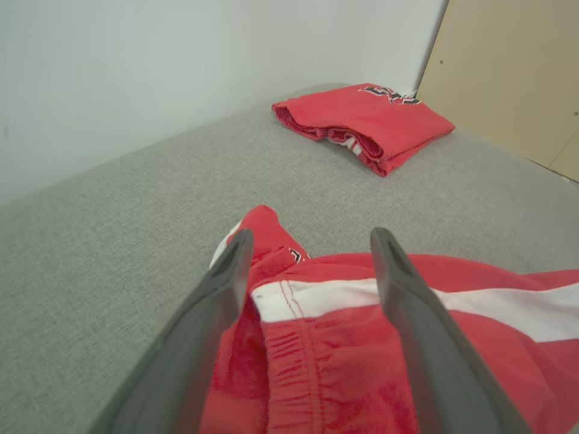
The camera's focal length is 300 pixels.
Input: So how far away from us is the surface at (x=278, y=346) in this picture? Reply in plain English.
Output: The estimated depth of the surface at (x=278, y=346) from the camera is 0.123 meters.
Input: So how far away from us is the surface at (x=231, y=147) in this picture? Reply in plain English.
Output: The estimated depth of the surface at (x=231, y=147) from the camera is 0.336 meters.
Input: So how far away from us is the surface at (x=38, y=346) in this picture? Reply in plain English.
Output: The estimated depth of the surface at (x=38, y=346) from the camera is 0.164 meters.
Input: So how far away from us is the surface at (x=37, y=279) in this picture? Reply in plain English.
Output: The estimated depth of the surface at (x=37, y=279) from the camera is 0.196 meters.
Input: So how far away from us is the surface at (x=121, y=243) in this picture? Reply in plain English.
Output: The estimated depth of the surface at (x=121, y=243) from the camera is 0.223 meters.
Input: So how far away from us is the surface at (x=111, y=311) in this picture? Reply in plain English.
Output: The estimated depth of the surface at (x=111, y=311) from the camera is 0.182 meters.
